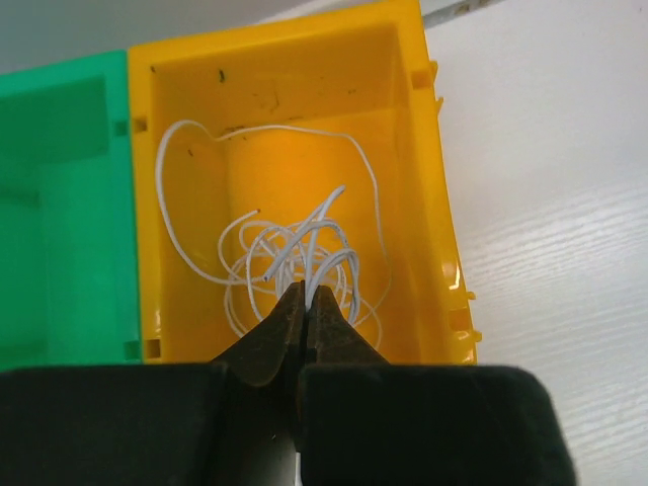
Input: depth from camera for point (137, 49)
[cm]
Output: 16.0
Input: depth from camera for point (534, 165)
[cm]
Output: 21.0
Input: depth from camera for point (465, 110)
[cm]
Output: 21.8
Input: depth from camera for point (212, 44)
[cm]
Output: 15.6
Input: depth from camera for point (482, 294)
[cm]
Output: 20.7
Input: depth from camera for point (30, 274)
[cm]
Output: 22.4
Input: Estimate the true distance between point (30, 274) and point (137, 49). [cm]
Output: 14.7
